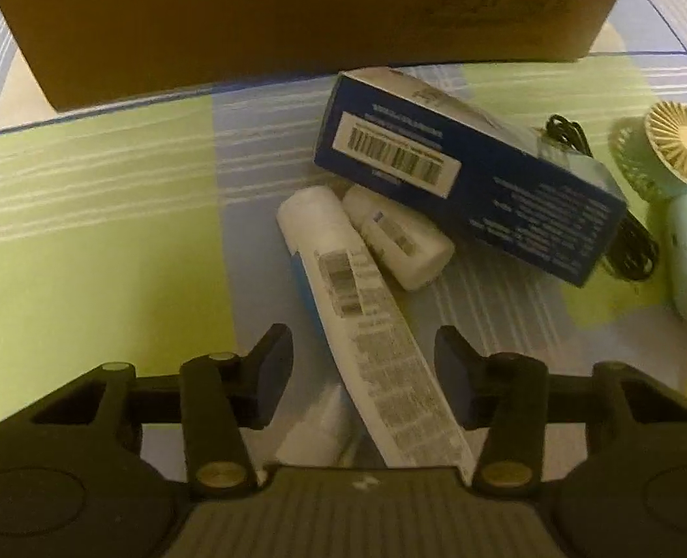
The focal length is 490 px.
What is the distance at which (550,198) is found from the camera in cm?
16.5

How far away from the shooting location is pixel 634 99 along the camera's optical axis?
10.63 inches

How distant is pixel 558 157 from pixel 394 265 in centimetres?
7.8

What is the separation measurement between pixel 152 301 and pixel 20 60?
0.21 metres

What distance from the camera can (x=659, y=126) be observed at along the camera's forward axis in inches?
8.60

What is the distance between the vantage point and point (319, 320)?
18.7cm

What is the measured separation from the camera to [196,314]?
0.20 metres

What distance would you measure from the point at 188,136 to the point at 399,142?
12.2 cm

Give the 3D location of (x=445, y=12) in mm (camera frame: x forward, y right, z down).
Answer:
(226, 54, -140)

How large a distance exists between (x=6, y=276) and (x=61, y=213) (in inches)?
1.75

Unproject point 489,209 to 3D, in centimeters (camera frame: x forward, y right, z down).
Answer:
(17.6, 5.5, -2.6)

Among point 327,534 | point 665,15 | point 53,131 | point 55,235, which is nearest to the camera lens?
point 327,534

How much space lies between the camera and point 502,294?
21.3 cm

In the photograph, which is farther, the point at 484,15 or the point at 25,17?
the point at 484,15

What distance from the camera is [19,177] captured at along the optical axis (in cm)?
22.2

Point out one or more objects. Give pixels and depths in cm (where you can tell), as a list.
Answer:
- small white bottle (400, 236): 19.5 cm
- blue carton (469, 174): 17.2 cm
- coiled black cable (633, 241)
- white tube (352, 286): 18.4 cm

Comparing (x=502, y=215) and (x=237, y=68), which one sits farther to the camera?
(x=237, y=68)

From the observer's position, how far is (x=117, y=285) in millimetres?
205
